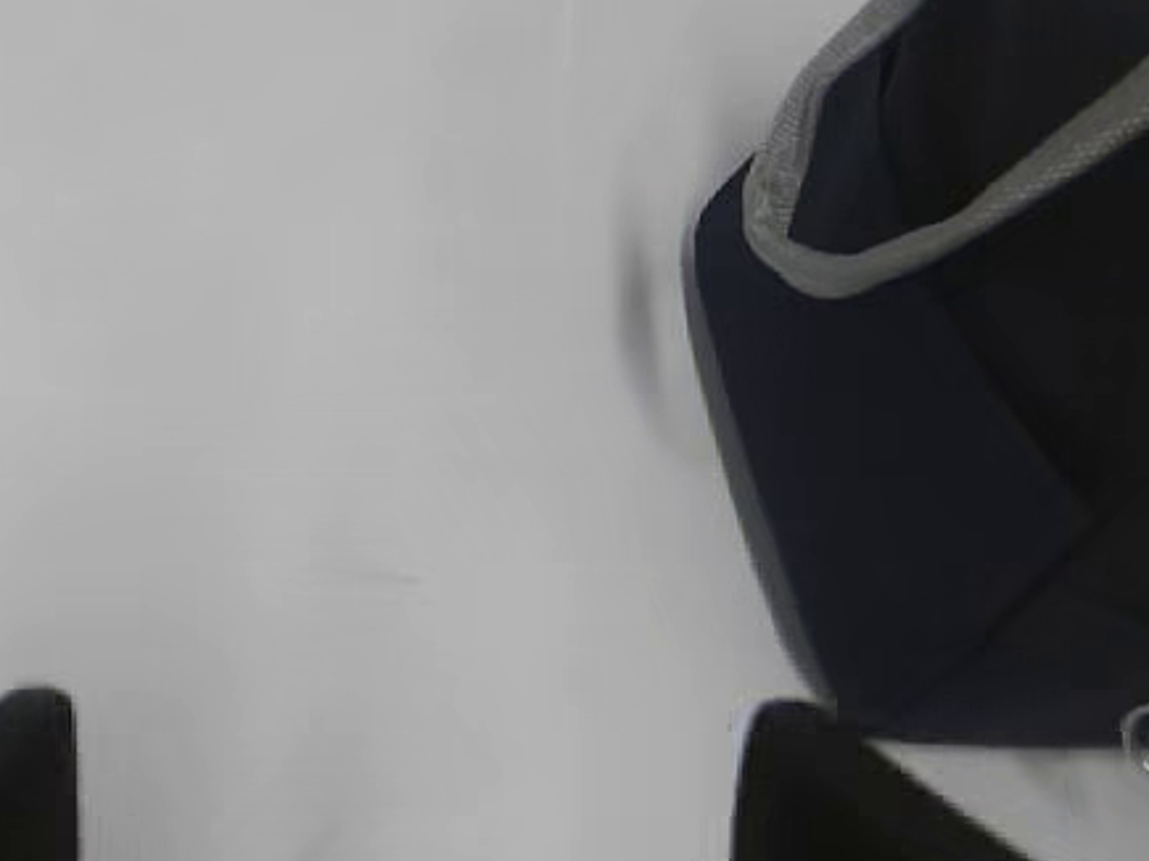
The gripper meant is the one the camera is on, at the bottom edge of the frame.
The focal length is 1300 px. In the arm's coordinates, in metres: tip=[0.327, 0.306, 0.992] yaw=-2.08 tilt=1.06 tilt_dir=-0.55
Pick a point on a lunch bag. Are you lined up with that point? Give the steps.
Lunch bag: pixel (975, 418)
Going straight down, the gripper lands: below the picture
Gap right in the picture ≈ 0.158 m
Gap up in the picture ≈ 0.176 m
Picture right, in the arm's axes = (cos(yaw), sin(yaw)) = (cos(-2.08), sin(-2.08)) = (-0.487, -0.873)
Picture up, in the arm's axes = (-sin(yaw), cos(yaw)) = (0.873, -0.487)
Move = gap right × picture right + gap up × picture up = 0.158 × (-0.487, -0.873) + 0.176 × (0.873, -0.487) = (0.077, -0.224) m
Goal = tip + move = (0.327, 0.306) + (0.077, -0.224) = (0.404, 0.082) m
Length of the move = √(0.077² + (-0.224)²) = 0.237 m
Lined up (within 0.02 m)? 0.237 ≥ 0.02, so no
